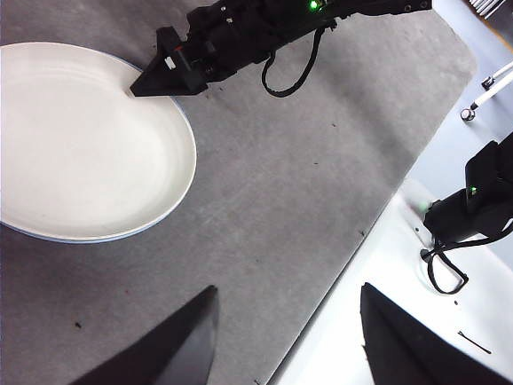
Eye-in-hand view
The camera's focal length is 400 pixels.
Q: Give the straight-line distance between the white plate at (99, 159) and the tool tip.
A. 132 cm B. 14 cm C. 63 cm D. 30 cm
A: D
